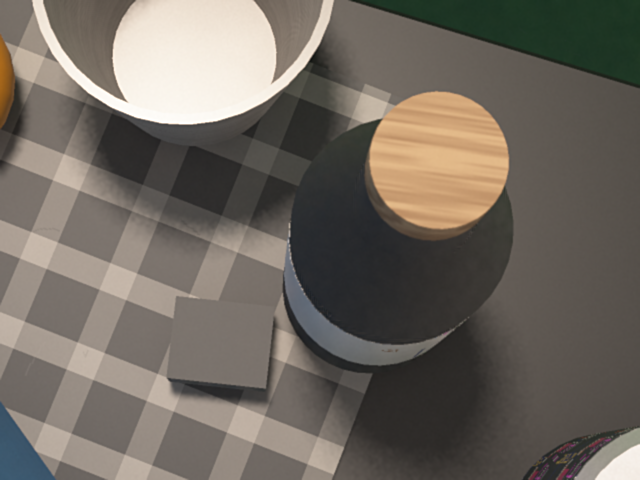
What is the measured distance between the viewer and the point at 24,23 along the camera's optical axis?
60.7cm

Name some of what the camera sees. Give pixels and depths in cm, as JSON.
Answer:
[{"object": "bottle", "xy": [398, 233], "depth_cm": 39.0}]

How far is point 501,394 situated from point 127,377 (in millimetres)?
129

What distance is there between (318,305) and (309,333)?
0.264ft

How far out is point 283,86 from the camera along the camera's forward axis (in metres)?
0.51

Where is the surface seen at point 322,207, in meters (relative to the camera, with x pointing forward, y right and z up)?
(0.440, 0.001, 0.008)

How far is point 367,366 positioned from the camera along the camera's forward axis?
56.3 centimetres

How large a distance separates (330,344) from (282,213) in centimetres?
8.2

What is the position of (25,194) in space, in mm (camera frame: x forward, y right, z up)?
(598, -102, 16)

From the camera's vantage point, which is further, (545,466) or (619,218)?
(619,218)

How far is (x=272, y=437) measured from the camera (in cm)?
58.9

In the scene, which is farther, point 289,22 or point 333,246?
point 289,22

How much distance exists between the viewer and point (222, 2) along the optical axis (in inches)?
23.89

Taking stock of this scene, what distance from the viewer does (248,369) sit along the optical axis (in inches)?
22.53

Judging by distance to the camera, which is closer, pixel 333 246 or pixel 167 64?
pixel 333 246

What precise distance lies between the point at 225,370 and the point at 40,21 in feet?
0.45

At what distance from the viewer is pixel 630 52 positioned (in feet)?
3.42

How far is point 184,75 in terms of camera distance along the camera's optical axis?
0.60 metres
